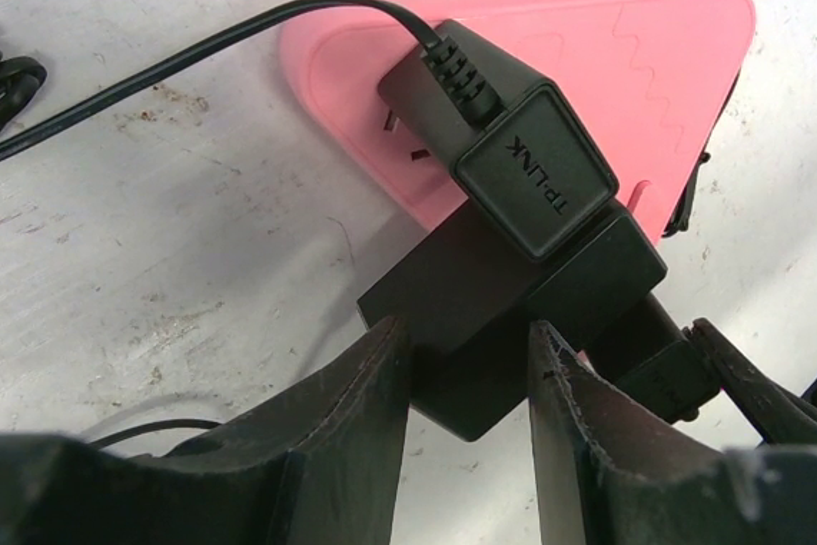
Would cropping away the right half of the photo leave the long black adapter at (540, 253) in it?
Answer:
no
Turning the camera which way, right or left, would fail to move the pink socket block at (637, 37) toward the centre of the frame?
Answer:
left
